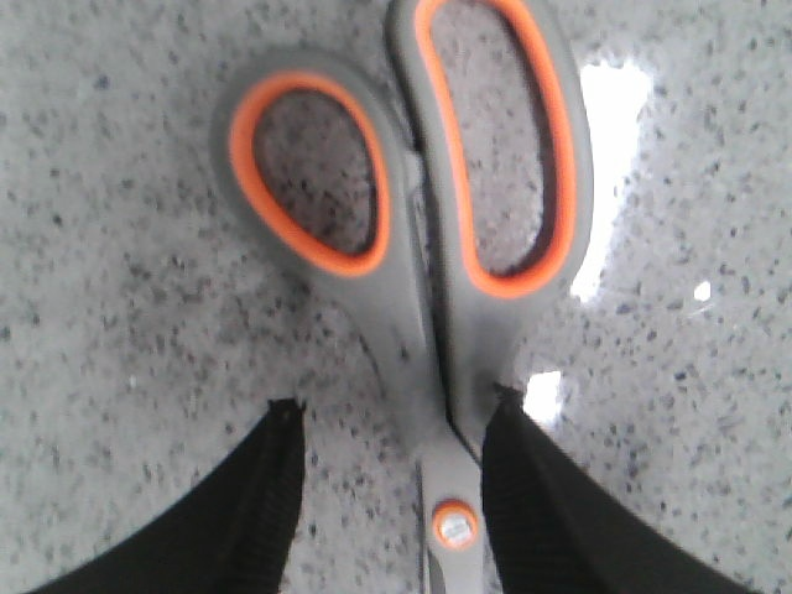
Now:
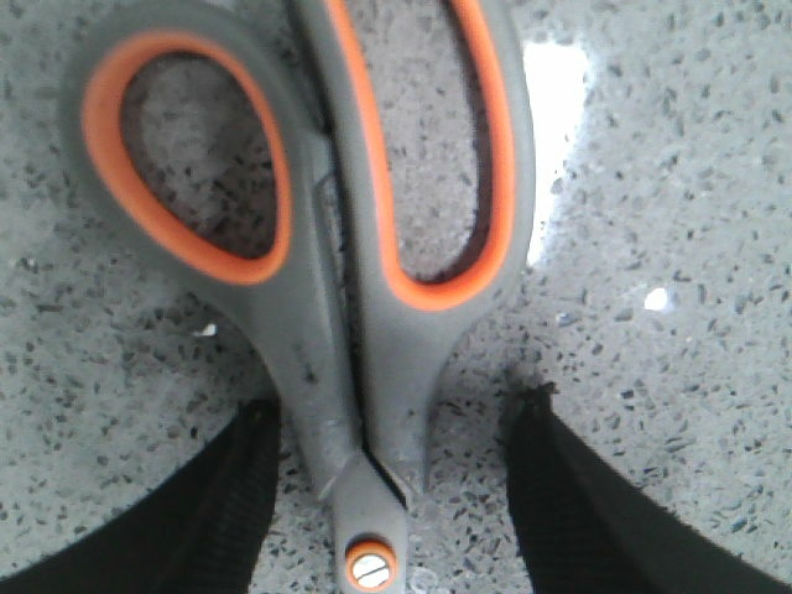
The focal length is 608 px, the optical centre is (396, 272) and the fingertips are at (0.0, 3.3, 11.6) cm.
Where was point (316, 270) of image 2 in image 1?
[408, 265]
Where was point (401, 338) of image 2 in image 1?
[479, 323]
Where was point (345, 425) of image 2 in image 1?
[432, 398]
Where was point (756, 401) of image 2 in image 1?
out of view
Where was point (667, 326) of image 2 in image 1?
[715, 314]
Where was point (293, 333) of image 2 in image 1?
[390, 318]
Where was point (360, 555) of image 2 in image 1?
[445, 515]
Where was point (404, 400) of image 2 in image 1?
[481, 377]
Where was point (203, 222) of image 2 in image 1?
[315, 226]
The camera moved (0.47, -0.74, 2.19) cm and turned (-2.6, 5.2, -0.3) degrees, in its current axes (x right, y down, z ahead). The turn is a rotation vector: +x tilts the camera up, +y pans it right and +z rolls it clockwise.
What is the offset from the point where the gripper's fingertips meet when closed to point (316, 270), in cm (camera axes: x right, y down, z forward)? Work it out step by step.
In image 1: (408, 265)
Lens distortion: small
Corrected for the turn = (408, 265) rotated by (2.6, -5.2, 0.3) degrees = (353, 237)
Shift in x = 353 − 316 = 37 px
Pixels from centre = 353 − 396 = -43 px
Depth = (focal length × move right − pixels from centre × move ahead) ÷ shift = (608 × 0.47 − (-43) × 2.19) ÷ 37 = (285.76 − (-94.17)) ÷ 37 = 379.93 ÷ 37 = 10.3 cm
Right of the camera = (x − centre x) × depth ÷ focal length = (316 − 396) × 10.3 ÷ 608 = -1.4 cm
Down from the camera = (y − centre y) × depth ÷ focal length = (270 − 272) × 10.3 ÷ 608 = 0.0 cm
Offset = (right, down, depth) − fingertips = (-1.4, 0.0, 10.3) − (0.0, 3.3, 11.6) = (-1.4, -3.3, -1.3) cm
Between the fingers? no
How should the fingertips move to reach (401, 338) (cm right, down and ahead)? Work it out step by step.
In image 1: (479, 323)
Lens distortion: small
Corrected for the turn = (479, 323) rotated by (2.6, -5.2, 0.3) degrees = (423, 295)
Shift in y = 295 − 338 = -43 px
Pixels from centre = 295 − 272 = 23 px
Depth = (focal length × move down − pixels from centre × move ahead) ÷ shift = (608 × (-0.74) − 23 × 2.19) ÷ (-43) = (-449.92 − 50.37) ÷ (-43) = -500.29 ÷ (-43) = 11.6 cm
Right of the camera = (x − centre x) × depth ÷ focal length = (401 − 396) × 11.6 ÷ 608 = 0.1 cm
Down from the camera = (y − centre y) × depth ÷ focal length = (338 − 272) × 11.6 ÷ 608 = 1.3 cm
Offset = (right, down, depth) − fingertips = (0.1, 1.3, 11.6) − (0.0, 3.3, 11.6) = (0.1, -2.0, 0.0) cm
Between the fingers? no
